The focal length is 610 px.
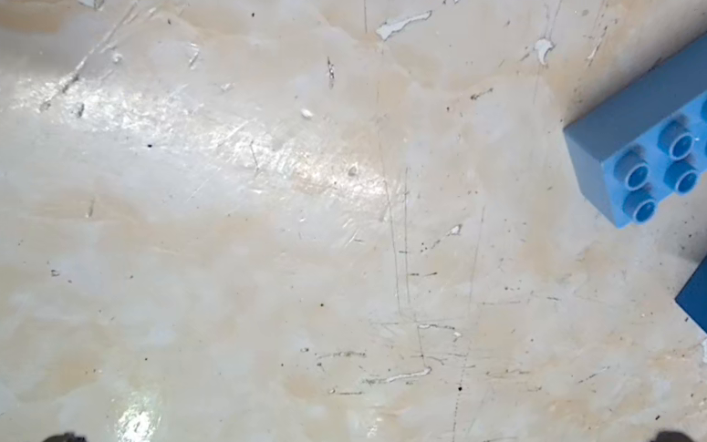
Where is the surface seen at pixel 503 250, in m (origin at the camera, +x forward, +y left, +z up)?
(0.218, -0.053, -0.008)

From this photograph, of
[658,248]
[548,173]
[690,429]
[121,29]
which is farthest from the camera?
[690,429]

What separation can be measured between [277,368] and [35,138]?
0.351 feet

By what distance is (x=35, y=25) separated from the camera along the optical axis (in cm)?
12.5

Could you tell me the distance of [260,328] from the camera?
19.8 cm

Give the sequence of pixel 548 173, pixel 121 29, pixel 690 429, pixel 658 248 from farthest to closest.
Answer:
pixel 690 429
pixel 658 248
pixel 548 173
pixel 121 29

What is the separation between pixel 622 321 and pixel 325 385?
5.30 inches

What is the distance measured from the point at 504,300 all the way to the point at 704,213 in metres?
0.092

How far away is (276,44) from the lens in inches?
5.71

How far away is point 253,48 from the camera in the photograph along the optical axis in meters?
0.143

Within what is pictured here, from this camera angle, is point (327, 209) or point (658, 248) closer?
point (327, 209)

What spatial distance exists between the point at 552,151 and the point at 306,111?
3.41 inches

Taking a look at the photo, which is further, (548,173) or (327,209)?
(548,173)

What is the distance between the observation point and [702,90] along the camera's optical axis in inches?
7.05

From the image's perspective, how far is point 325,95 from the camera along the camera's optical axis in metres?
0.158

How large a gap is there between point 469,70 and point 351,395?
4.82 inches

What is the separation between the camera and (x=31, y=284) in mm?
161

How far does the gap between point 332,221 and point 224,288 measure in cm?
3.6

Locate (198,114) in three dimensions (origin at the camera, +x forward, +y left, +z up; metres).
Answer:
(0.149, 0.038, 0.025)

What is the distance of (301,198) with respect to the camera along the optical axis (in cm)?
17.4

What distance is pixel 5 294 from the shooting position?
0.526 feet

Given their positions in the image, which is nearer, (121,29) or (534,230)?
(121,29)

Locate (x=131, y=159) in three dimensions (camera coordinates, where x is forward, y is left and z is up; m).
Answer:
(0.150, 0.054, 0.015)
